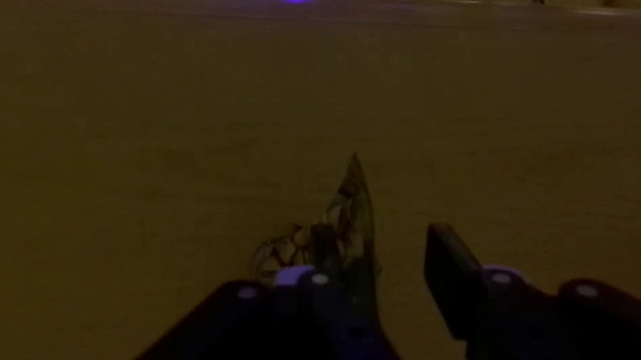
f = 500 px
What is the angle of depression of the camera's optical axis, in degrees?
approx. 79 deg
